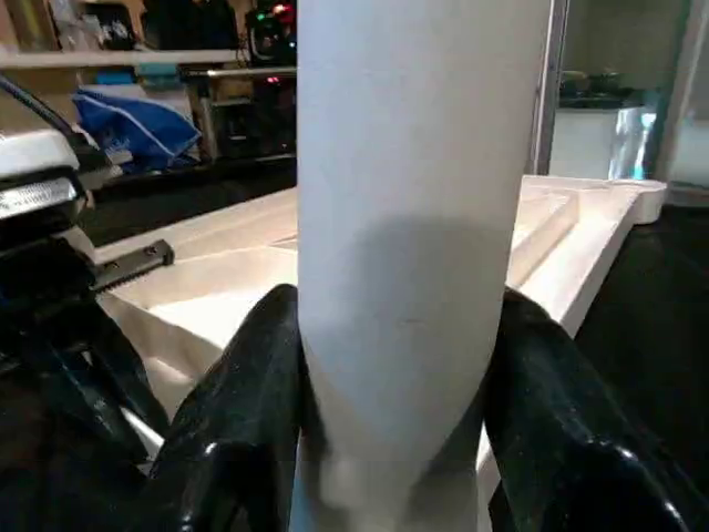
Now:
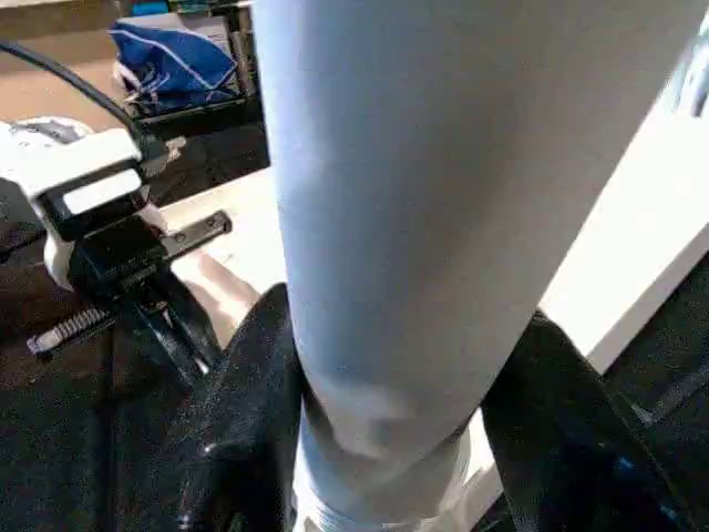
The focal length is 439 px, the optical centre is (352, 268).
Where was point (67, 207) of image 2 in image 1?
out of view
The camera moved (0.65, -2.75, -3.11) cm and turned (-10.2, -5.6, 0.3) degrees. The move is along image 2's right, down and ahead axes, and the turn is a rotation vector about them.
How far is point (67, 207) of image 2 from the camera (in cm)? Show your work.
Same point in image 1: out of view, so can't triangulate
Depth ~ 24.4 cm
